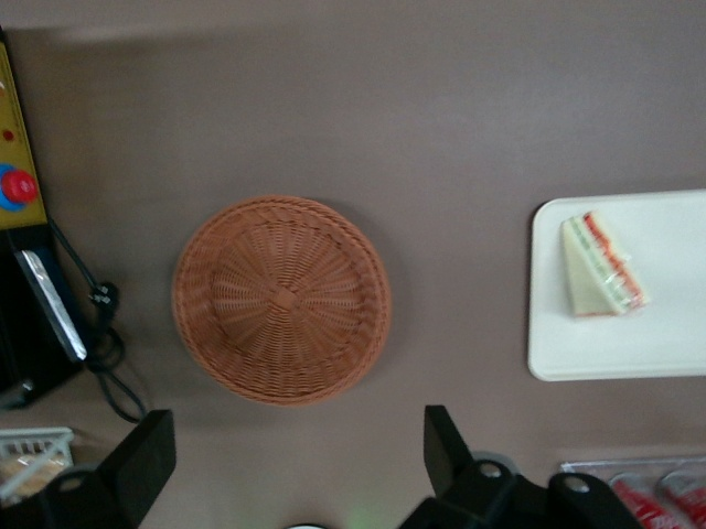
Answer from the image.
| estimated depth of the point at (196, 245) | 56 centimetres |
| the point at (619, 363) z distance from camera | 63 centimetres |
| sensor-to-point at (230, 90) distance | 57 centimetres |
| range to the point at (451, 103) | 56 centimetres |
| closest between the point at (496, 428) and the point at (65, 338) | The point at (65, 338) |
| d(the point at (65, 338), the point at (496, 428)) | 62 centimetres |
